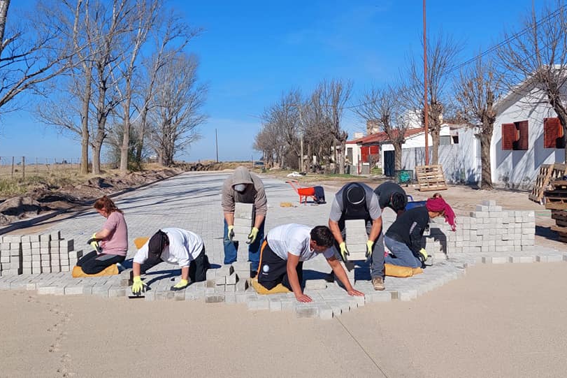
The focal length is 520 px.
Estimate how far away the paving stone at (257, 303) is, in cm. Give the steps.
Endpoints: (247, 303), (269, 303)
Physical span ≈ 25.6 cm
Span in the image = 269 − 247 = 22 px
Distance from the camera = focal length × physical span / span in the image = 520 × 25.6 / 22 = 605.1 cm
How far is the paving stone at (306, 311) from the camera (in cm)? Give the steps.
Endpoints: (295, 311), (318, 312)
Physical span ≈ 25.4 cm
Span in the image = √((318 − 295)² + (312 − 311)²) = 23 px
Distance from the camera = focal length × physical span / span in the image = 520 × 25.4 / 23 = 574.3 cm
